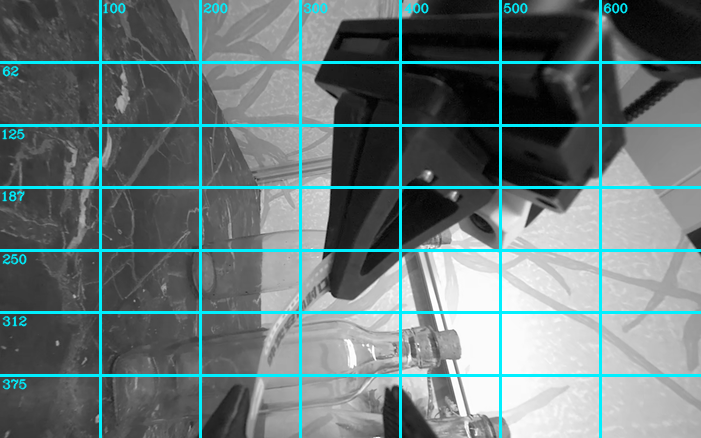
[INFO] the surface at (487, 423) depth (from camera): 31.6 centimeters
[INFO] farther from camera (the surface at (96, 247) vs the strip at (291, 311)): The surface at (96, 247)
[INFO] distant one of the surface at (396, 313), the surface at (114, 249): The surface at (396, 313)
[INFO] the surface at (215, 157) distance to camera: 48.9 centimeters
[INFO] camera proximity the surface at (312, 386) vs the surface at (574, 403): The surface at (312, 386)
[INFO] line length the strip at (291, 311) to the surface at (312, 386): 13.6 centimeters
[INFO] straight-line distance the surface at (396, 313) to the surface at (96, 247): 57.3 centimeters
